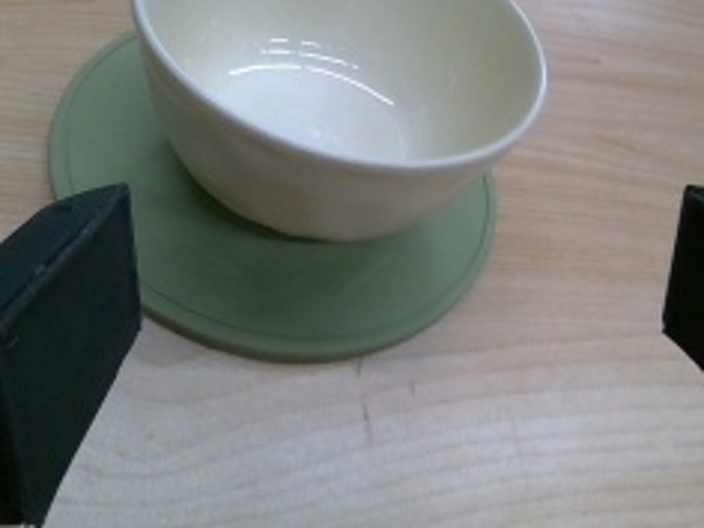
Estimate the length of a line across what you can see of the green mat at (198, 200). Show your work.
True size ≈ 14.1 cm
Endpoints: (49, 142), (455, 301)
Size in pixels = √((455 - 49)² + (301 - 142)²) = 436 px
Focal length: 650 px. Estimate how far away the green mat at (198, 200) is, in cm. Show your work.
Depth = focal length × true size / size in pixels = 650 × 14.1 / 436 = 21.0 cm
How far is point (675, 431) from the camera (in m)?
0.206
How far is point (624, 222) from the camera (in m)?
0.262
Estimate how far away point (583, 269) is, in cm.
24.0
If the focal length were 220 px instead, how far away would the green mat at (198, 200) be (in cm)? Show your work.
Depth = focal length × true size / size in pixels = 220 × 14.1 / 436 = 7.1 cm
